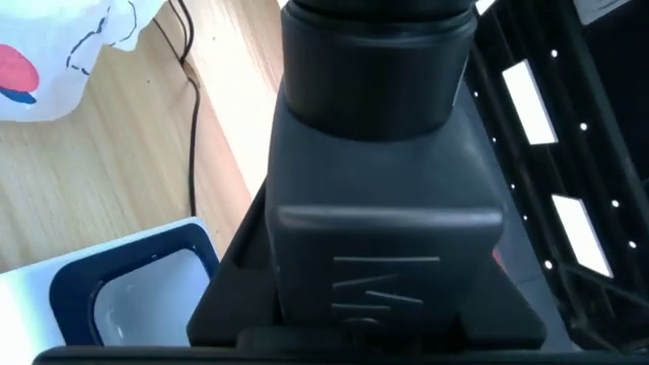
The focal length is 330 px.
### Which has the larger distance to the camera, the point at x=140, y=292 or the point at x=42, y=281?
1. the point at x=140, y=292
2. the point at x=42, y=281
1

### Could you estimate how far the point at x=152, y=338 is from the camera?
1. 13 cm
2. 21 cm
1

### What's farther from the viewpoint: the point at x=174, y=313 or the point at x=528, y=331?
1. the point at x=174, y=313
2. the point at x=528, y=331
1

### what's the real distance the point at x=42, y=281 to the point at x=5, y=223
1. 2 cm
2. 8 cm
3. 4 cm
2

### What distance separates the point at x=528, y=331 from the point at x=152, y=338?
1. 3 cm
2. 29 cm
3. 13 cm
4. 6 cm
3

